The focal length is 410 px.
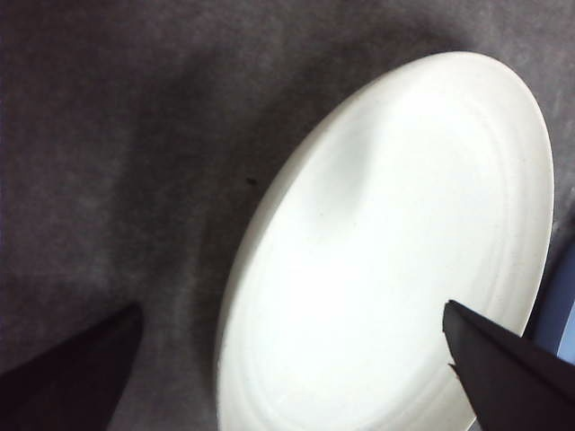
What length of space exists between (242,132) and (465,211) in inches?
5.30

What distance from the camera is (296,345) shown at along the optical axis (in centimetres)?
16.3

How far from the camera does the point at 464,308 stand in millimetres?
114

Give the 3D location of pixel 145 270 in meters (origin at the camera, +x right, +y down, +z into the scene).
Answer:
(-0.045, 0.017, 0.124)

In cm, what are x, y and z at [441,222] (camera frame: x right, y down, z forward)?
(7.3, 0.3, 20.3)

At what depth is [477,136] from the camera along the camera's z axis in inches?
7.65

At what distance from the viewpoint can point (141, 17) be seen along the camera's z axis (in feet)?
0.354

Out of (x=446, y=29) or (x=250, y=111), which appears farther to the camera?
(x=446, y=29)

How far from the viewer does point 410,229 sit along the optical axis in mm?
190

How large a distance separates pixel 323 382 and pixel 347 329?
0.025 m

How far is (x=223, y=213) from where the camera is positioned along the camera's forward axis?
0.135 metres

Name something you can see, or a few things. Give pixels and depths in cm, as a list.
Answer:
- blue plate (561, 305): 29.2 cm
- white plate (387, 252): 18.5 cm

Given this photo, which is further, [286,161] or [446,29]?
[446,29]

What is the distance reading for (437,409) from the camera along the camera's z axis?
225 millimetres

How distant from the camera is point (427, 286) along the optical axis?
209 millimetres

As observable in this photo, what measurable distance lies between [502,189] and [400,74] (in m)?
0.115

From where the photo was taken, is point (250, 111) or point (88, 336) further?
point (250, 111)

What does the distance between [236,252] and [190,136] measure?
0.043m
